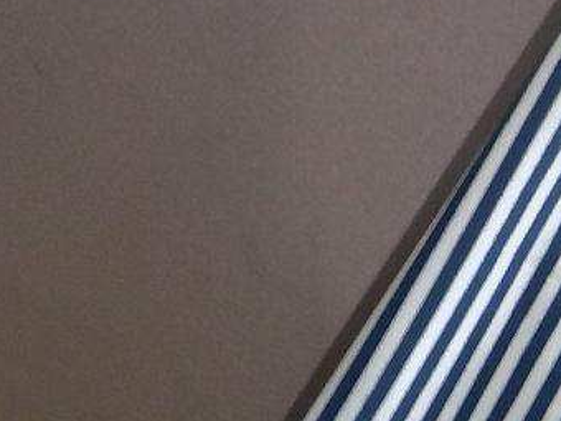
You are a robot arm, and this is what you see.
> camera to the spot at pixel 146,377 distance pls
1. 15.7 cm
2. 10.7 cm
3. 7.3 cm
1
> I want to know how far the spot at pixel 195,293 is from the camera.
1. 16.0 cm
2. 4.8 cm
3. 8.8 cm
1
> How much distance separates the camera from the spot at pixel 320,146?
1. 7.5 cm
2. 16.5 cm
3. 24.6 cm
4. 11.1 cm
2
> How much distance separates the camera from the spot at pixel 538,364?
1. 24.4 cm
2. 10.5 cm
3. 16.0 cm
3
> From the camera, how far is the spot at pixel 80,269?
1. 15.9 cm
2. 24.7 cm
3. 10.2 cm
1
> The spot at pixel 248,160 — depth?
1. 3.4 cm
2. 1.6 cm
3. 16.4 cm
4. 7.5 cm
3
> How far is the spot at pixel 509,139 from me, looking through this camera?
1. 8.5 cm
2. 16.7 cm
2
